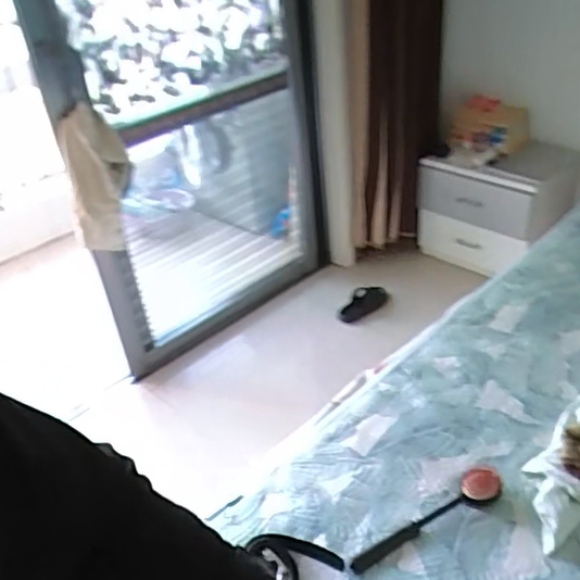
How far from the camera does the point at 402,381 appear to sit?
1.532 m

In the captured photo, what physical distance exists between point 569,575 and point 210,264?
5.683ft

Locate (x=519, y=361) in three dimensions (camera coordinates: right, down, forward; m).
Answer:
(0.581, 0.180, 1.547)

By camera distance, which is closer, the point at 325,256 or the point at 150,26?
the point at 150,26

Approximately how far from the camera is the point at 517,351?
157.3 cm

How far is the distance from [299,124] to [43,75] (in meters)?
1.139

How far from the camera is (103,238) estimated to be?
1823 millimetres

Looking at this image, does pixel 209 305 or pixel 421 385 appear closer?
pixel 421 385

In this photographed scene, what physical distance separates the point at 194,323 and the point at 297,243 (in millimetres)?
578

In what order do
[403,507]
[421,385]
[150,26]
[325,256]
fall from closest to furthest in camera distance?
1. [403,507]
2. [421,385]
3. [150,26]
4. [325,256]

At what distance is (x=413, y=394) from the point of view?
1494mm

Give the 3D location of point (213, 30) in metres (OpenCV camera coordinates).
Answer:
(-0.243, -0.821, 1.938)

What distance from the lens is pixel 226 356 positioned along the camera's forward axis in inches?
97.70

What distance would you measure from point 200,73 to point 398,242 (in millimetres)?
1198

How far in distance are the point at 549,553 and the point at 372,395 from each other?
53.9 centimetres

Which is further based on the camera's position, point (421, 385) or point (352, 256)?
point (352, 256)

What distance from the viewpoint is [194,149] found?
267.9cm

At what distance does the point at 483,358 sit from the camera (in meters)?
1.553

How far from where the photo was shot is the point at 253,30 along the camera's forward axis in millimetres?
1997

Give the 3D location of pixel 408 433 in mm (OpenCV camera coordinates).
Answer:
(267, 323, 1372)

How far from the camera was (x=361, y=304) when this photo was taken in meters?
2.488

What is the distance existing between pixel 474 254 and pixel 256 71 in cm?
118.5

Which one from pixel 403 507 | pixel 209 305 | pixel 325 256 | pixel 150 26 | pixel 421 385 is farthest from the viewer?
pixel 325 256
